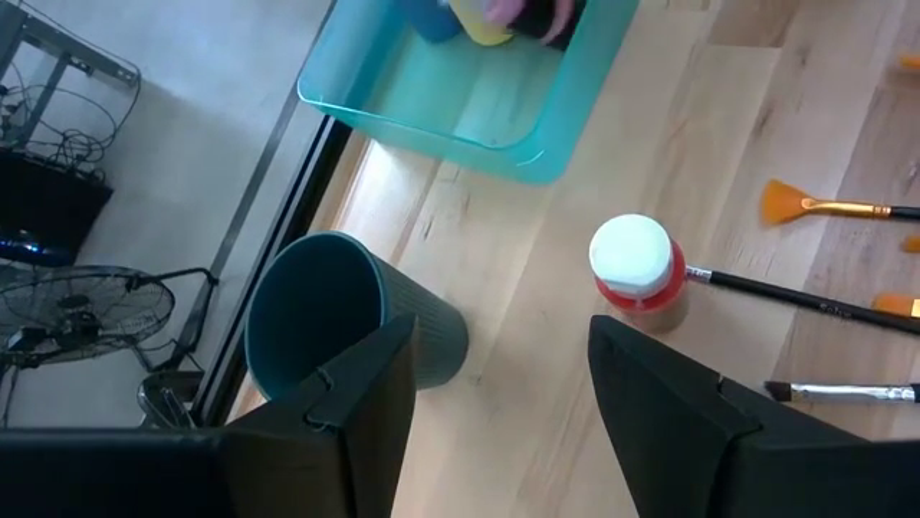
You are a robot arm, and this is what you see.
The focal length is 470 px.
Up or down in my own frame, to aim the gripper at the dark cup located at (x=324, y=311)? down
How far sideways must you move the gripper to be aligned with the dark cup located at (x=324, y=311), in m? 0.084 meters left
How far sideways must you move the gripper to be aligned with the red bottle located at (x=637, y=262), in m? 0.048 meters right
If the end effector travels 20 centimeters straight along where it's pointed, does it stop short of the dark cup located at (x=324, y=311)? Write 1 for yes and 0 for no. 0
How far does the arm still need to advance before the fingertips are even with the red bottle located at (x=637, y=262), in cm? 4.9 centimeters
